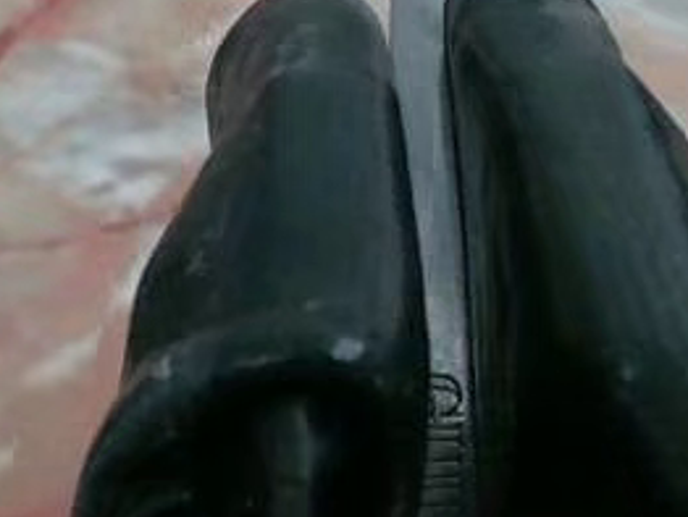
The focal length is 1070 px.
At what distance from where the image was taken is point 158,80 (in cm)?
35.4

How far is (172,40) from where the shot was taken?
0.378 meters

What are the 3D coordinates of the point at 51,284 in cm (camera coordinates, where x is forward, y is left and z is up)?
(26.5, 7.4, -0.7)

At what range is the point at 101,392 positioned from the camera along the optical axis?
0.239 metres

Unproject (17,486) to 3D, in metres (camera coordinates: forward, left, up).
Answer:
(0.217, 0.067, -0.046)

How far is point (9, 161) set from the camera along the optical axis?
30.7 centimetres

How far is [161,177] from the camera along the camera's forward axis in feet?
1.011

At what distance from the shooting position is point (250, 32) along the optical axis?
102mm

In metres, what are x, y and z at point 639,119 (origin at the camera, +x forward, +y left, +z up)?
(0.080, -0.022, 0.011)

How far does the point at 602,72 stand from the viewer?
86 mm

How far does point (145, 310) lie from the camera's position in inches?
3.05

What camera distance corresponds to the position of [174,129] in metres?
0.330
